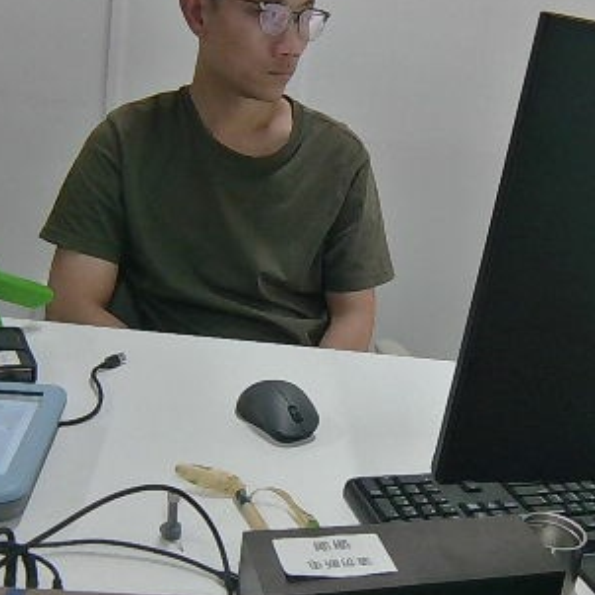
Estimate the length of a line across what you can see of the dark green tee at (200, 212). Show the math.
True span ≈ 48.8 cm
Opposite edges: (60, 195), (383, 235)
Span in the image = √((383 − 60)² + (235 − 195)²) = 325 px
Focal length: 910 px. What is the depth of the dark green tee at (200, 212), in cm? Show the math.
Distance = focal length × true span / span in the image = 910 × 48.8 / 325 = 136.6 cm
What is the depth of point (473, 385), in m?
0.612
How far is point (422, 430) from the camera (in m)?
1.023
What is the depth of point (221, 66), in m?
1.294
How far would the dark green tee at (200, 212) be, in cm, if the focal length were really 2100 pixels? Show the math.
Distance = focal length × true span / span in the image = 2100 × 48.8 / 325 = 315.3 cm
